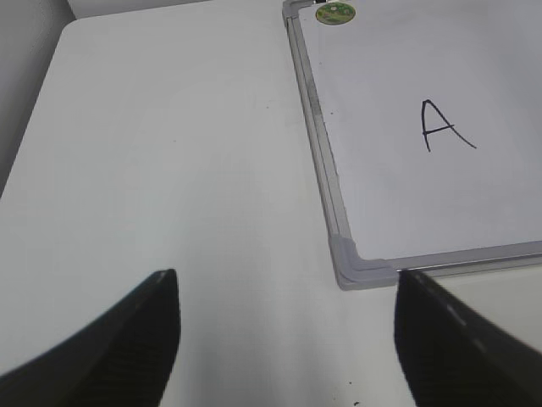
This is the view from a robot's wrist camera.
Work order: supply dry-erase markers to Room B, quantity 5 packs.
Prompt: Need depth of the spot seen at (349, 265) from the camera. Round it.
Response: About 14 inches

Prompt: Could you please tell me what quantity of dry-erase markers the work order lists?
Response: 5 packs

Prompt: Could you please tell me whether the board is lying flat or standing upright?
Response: Lying flat

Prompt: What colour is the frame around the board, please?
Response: Grey

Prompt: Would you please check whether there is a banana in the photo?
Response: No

